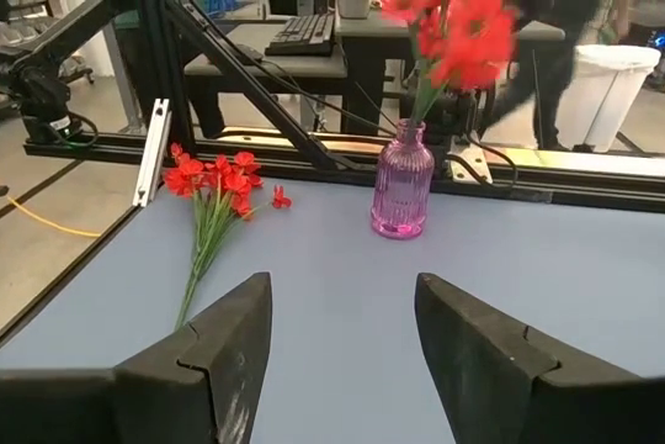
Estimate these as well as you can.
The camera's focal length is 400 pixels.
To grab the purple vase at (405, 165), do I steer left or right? I'm going with right.
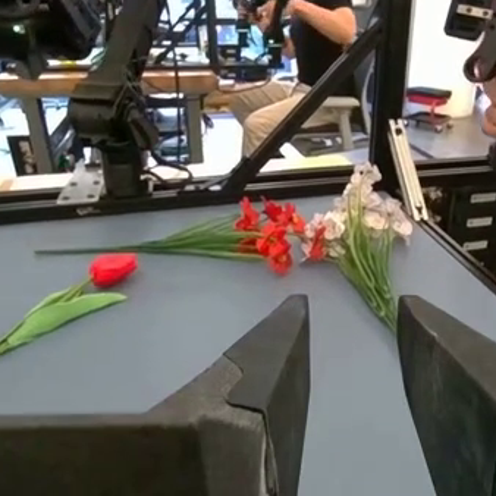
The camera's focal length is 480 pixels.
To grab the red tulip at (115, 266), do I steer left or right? I'm going with left.
